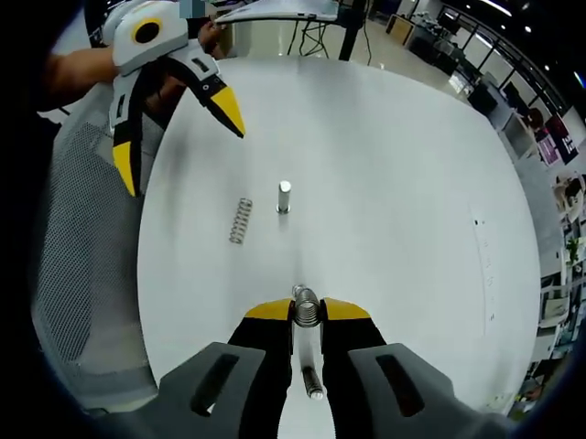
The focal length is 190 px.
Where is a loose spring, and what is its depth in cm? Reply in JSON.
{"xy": [241, 220], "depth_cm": 22.0}
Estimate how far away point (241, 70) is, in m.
0.339
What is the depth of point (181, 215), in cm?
21.5
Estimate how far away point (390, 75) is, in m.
0.414
